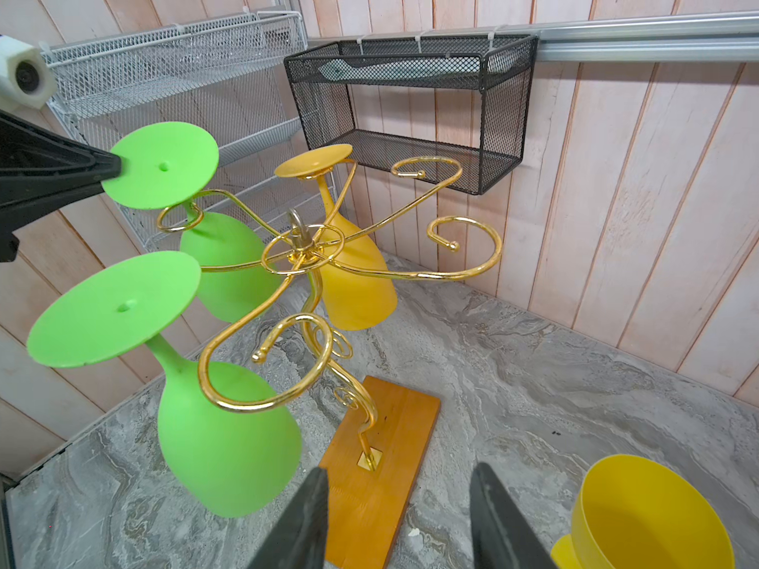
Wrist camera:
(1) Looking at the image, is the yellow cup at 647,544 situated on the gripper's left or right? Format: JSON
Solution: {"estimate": "right"}
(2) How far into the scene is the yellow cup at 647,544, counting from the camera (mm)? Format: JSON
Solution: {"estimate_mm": 265}
